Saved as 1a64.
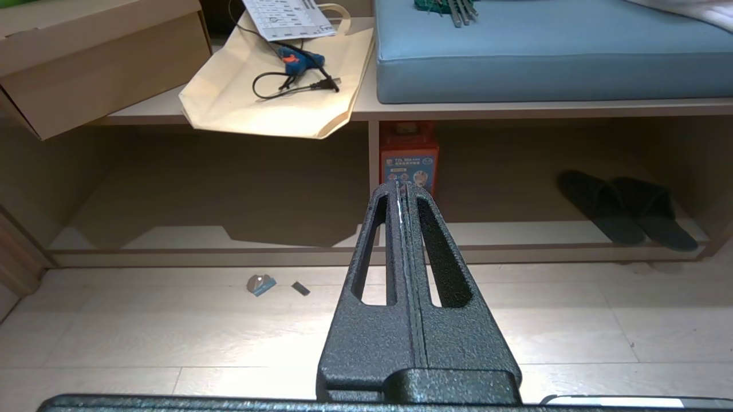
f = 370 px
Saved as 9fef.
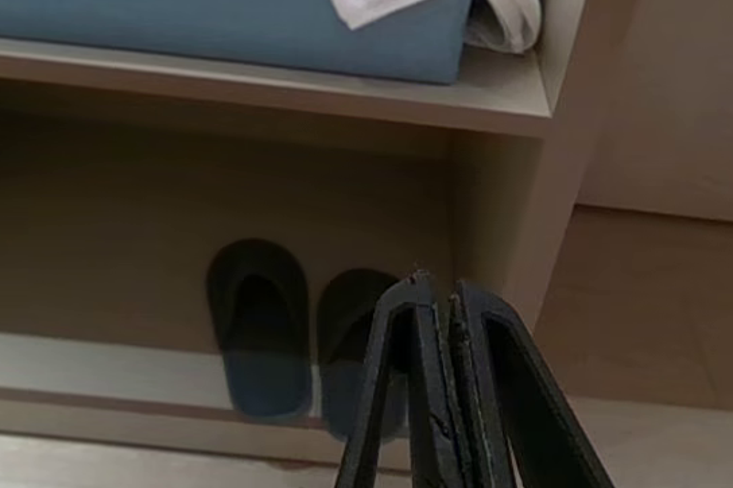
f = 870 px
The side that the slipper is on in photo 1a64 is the right.
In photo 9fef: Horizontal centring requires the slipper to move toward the right.
